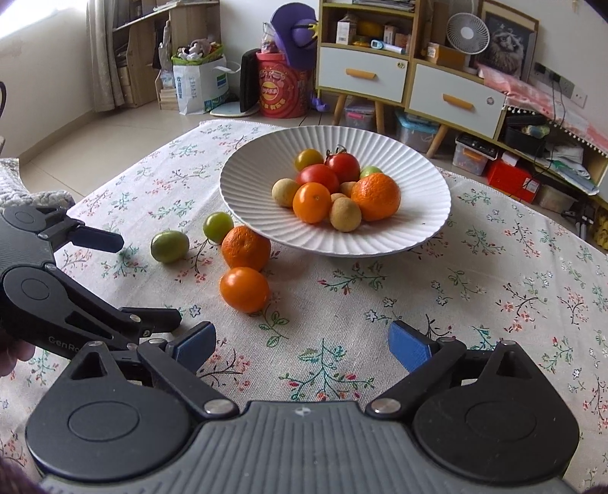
camera to the point at [217, 337] distance pls
7.0 inches.
Is it the case that the point at [284, 71] is closer to the camera than the point at [133, 380]? Answer yes or no.
No.
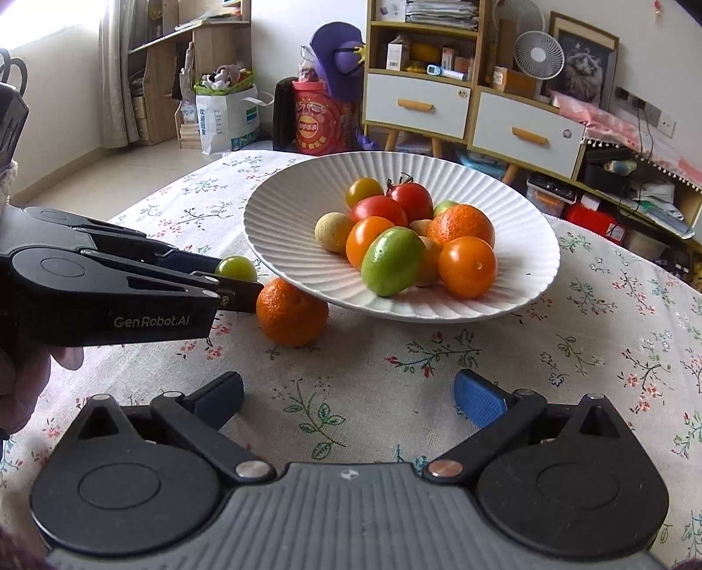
camera to the point at [180, 407] distance pls
3.0 inches.
Is it the case that the point at [184, 229] is closer to the camera than the point at [178, 146]? Answer yes or no.
Yes.
